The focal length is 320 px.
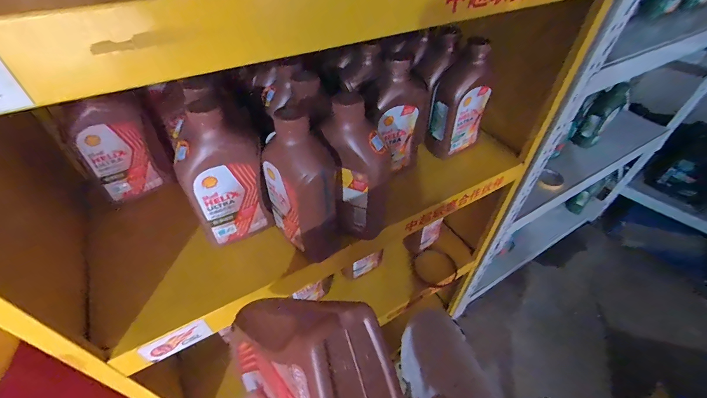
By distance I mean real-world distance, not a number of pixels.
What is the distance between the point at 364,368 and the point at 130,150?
51.0cm

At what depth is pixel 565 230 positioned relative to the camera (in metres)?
1.713

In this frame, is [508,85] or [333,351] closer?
[333,351]

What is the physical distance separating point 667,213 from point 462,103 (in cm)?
181.6

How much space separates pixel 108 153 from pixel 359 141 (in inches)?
15.59

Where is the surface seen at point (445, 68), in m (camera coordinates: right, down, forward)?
(0.165, -0.235, 0.572)

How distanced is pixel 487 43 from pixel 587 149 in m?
1.013

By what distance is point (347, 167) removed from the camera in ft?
1.387

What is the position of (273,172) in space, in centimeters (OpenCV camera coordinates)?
(-10.5, -3.4, 41.8)

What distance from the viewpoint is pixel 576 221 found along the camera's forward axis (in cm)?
167.2

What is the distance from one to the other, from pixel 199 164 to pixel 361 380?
318mm

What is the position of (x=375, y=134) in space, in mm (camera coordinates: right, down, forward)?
(28, -83, 409)

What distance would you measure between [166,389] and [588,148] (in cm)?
156.0

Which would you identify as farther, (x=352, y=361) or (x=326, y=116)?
(x=326, y=116)

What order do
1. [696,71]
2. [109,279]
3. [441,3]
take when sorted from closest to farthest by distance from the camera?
1. [441,3]
2. [109,279]
3. [696,71]

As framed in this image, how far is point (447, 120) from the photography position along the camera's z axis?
0.610 m

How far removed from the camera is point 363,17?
330mm

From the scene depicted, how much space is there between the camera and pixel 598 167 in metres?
1.378

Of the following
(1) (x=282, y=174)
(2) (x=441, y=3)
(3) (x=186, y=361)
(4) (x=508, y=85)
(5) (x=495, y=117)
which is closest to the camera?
(2) (x=441, y=3)

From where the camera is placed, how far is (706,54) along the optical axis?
3.310 ft

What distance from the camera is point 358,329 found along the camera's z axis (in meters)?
0.215

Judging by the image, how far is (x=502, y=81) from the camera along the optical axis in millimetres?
574

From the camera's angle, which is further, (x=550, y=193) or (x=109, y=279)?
(x=550, y=193)
